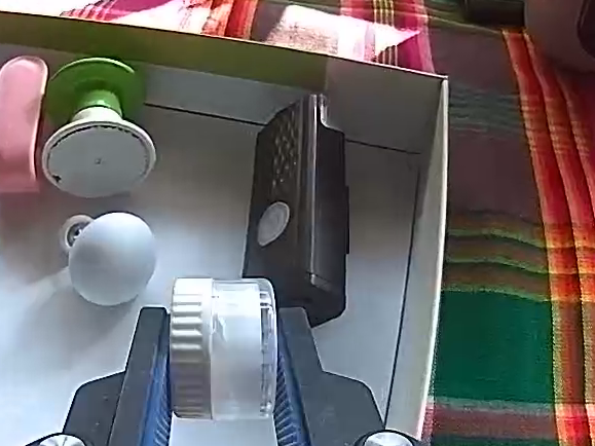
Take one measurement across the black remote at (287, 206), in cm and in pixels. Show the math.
Real span ≈ 2.8 cm
Edges: (250, 205), (348, 210)
Span in pixels = √((348 − 250)² + (210 − 205)²) = 98 px
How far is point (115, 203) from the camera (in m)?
0.20
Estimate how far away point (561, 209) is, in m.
0.19
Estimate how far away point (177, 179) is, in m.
0.20
